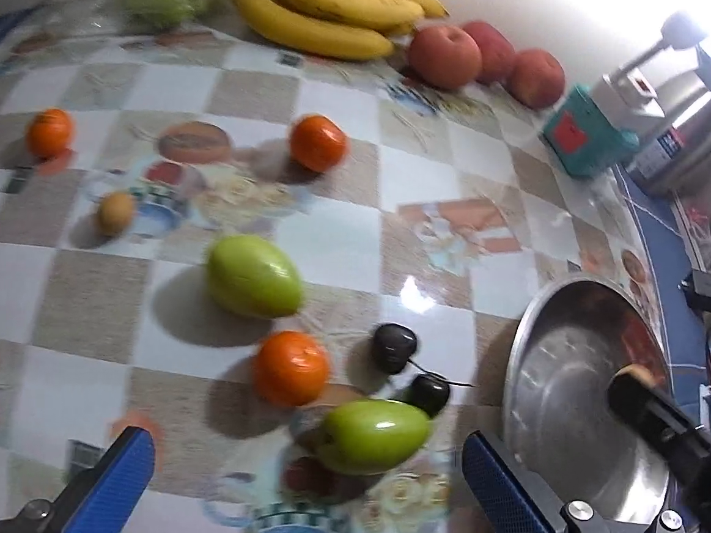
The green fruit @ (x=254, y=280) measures 44 millimeters across.
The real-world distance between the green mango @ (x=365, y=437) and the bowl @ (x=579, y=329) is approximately 215 millimeters.
